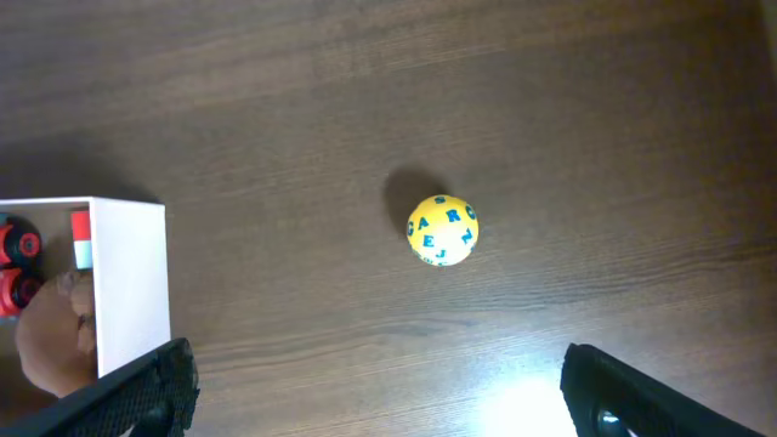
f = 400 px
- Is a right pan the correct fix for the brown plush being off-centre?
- no
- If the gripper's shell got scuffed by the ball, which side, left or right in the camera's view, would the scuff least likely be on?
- left
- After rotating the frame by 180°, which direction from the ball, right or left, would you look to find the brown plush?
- right
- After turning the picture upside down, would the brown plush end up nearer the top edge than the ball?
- yes
